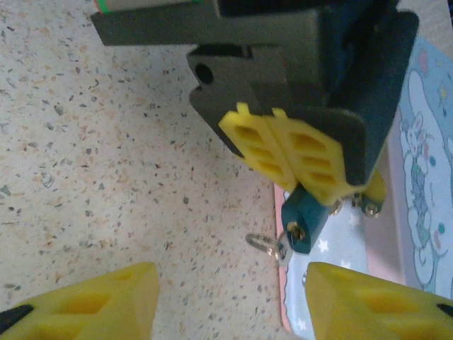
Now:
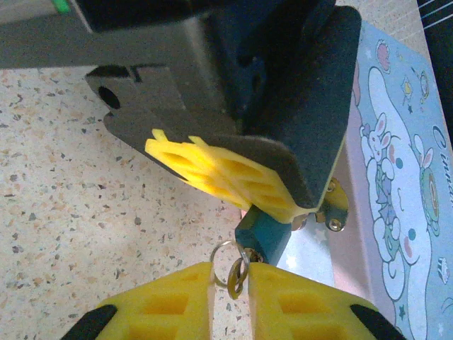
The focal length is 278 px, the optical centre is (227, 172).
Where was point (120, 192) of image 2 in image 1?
[173, 172]
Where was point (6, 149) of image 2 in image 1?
[84, 126]
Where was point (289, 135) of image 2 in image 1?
[364, 113]
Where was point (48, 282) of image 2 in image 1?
[111, 245]
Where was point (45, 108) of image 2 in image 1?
[116, 92]
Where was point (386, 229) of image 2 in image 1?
[419, 219]
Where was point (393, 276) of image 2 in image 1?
[423, 263]
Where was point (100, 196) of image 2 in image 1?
[156, 174]
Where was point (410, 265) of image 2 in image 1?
[438, 256]
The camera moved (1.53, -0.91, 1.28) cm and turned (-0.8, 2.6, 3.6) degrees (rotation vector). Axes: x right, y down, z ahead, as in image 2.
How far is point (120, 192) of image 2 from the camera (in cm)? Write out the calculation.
In image 1: (173, 172)
Lens distortion: small
With the camera's turn undone = (173, 172) rotated by (0.8, -2.6, -3.6) degrees = (160, 172)
Parallax in x = 160 - 120 = 40 px
Pixels from centre = 160 - 227 = -67 px
Depth = (focal length * move right - pixels from centre * move ahead) / parallax = (278 * 1.53 - (-67) * 1.28) / 40 = (425.34 - (-85.76)) / 40 = 511.1 / 40 = 12.8 cm
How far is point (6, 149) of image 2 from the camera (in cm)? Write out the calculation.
In image 1: (84, 126)
Lens distortion: small
With the camera's turn undone = (84, 126) rotated by (0.8, -2.6, -3.6) degrees = (64, 131)
Parallax in x = 64 - 6 = 58 px
Pixels from centre = 64 - 227 = -163 px
Depth = (focal length * move right - pixels from centre * move ahead) / parallax = (278 * 1.53 - (-163) * 1.28) / 58 = (425.34 - (-208.64)) / 58 = 633.98 / 58 = 10.9 cm
